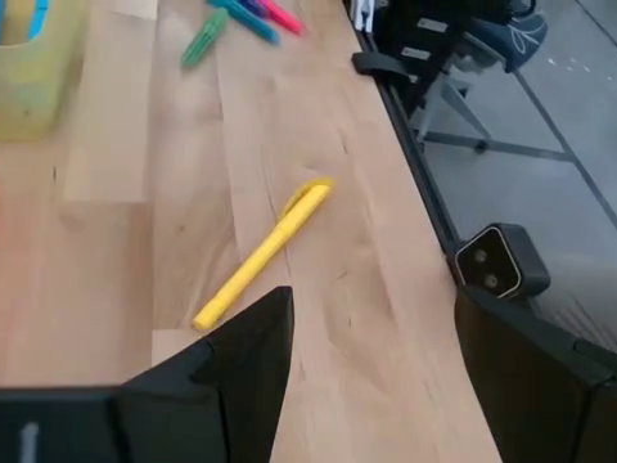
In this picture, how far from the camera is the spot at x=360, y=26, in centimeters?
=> 45.5 cm
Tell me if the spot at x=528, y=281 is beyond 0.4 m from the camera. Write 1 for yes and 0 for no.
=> 0
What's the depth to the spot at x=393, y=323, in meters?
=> 0.255 m
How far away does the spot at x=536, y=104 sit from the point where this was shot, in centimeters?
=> 240.7 cm
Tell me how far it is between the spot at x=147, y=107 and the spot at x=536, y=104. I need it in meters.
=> 2.669 m
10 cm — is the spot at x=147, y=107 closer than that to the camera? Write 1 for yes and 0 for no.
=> 0
